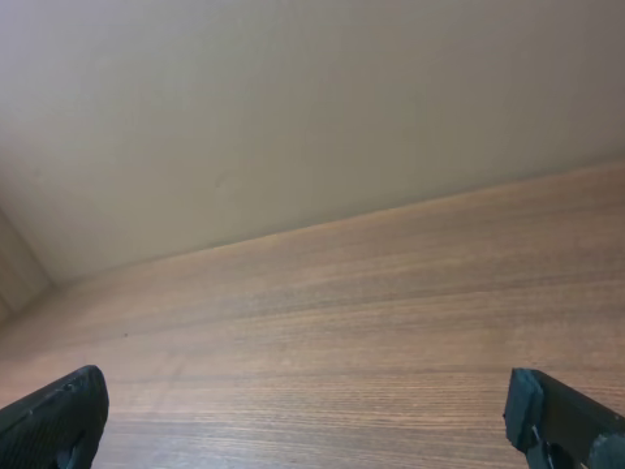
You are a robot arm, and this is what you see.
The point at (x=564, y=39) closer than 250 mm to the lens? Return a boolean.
false
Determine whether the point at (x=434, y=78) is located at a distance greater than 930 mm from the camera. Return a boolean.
false
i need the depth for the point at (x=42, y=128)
approx. 794 mm
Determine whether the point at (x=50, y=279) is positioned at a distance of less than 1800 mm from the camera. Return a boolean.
true
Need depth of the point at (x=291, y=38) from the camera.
approx. 575 mm
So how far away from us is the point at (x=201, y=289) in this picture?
approx. 652 mm
